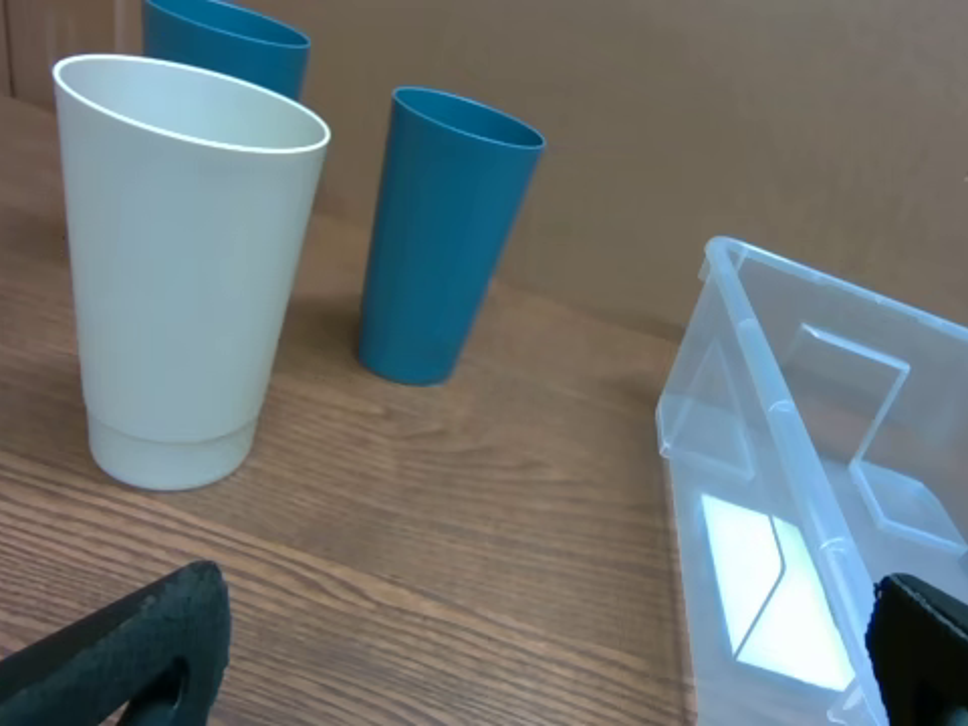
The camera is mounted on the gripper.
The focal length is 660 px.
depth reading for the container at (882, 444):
0.514 meters.
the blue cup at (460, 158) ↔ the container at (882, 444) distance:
0.392 meters.
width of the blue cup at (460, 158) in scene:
0.074 meters.
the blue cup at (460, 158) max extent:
0.180 meters.
